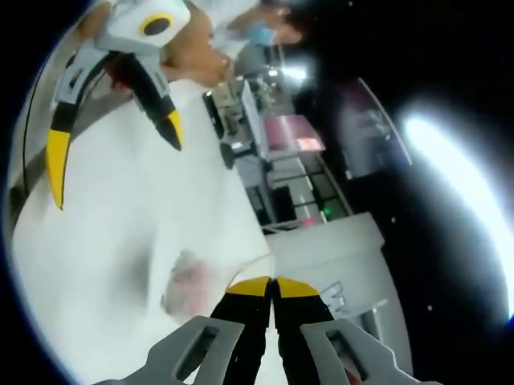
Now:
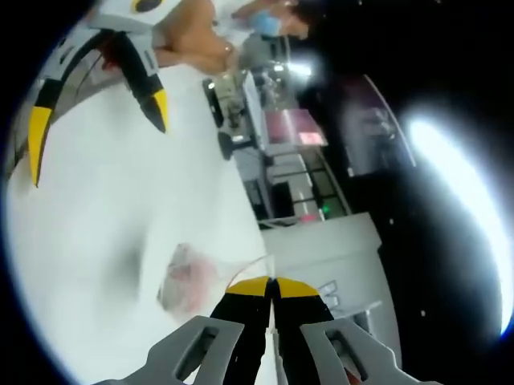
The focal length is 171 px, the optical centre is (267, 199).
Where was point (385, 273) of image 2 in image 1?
[390, 272]
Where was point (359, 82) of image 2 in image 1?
[353, 85]
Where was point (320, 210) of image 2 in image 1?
[322, 212]
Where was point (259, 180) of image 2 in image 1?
[260, 185]
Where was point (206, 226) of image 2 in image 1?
[213, 233]
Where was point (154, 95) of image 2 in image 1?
[168, 116]
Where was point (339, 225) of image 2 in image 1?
[341, 226]
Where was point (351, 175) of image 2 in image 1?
[349, 177]
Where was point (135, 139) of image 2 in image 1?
[146, 155]
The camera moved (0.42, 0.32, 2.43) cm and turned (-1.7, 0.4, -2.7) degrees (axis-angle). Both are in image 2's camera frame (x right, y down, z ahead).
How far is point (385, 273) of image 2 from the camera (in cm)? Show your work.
Match in image 1: (390, 272)
Lens distortion: too large to triangulate
Depth ≈ 232.9 cm
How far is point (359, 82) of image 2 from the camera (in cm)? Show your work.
Match in image 1: (353, 85)
Lens distortion: too large to triangulate
Depth ≈ 64.6 cm
